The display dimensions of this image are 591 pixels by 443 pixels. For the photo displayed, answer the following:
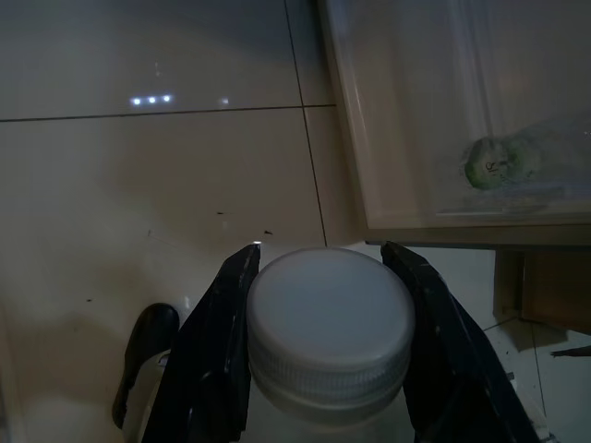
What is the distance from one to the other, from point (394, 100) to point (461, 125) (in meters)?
0.136

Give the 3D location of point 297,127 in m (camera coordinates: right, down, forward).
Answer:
(-0.002, -0.181, 0.732)

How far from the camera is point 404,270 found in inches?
3.48

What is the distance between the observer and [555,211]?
0.404 metres

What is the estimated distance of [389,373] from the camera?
0.070 meters

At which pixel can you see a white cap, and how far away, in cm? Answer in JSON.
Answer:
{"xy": [327, 314], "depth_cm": 7.5}

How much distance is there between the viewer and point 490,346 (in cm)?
6.7

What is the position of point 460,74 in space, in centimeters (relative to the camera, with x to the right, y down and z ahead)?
(20.5, -18.6, 47.4)

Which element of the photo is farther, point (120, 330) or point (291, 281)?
point (120, 330)

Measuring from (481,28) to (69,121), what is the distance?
1.955 feet

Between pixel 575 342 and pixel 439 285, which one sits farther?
pixel 575 342

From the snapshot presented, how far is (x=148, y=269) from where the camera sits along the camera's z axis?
0.626 m

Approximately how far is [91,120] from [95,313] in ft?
1.010

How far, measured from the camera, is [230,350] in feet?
0.215

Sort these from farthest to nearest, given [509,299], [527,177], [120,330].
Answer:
[509,299] → [120,330] → [527,177]

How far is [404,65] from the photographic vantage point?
1.814 feet

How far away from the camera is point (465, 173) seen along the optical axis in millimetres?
497

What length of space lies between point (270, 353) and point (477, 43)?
498 millimetres
